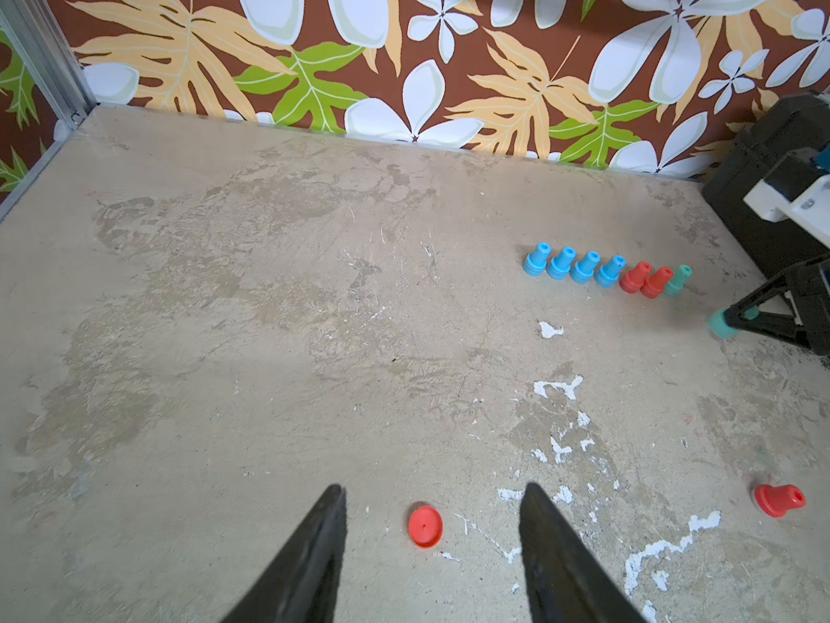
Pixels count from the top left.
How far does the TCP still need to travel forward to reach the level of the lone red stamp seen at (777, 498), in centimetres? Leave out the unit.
15.0
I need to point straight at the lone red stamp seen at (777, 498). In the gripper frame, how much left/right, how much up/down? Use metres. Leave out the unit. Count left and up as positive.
[-0.316, -0.206]
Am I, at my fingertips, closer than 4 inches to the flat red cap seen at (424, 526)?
No
